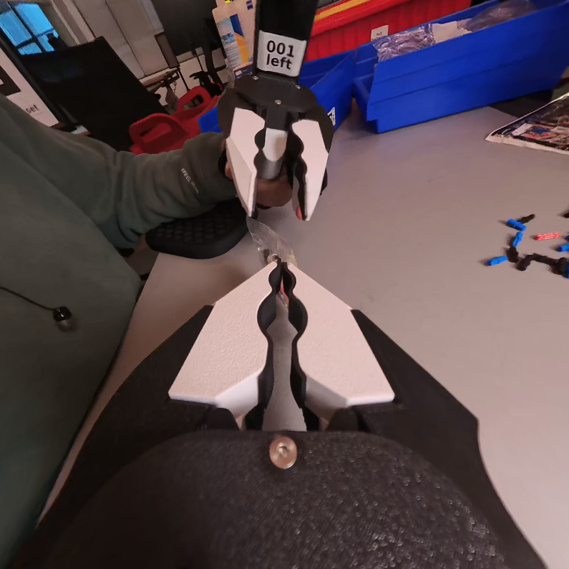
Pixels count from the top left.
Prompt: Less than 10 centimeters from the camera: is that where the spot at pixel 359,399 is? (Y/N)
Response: Y

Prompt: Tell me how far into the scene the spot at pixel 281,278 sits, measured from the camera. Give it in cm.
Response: 13.2 centimeters

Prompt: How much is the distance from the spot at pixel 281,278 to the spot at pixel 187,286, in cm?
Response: 20.4 centimeters

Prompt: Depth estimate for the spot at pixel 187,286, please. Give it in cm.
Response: 29.8 centimeters

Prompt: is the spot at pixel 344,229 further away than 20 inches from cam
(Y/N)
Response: N

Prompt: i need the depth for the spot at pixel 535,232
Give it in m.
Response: 0.215 meters

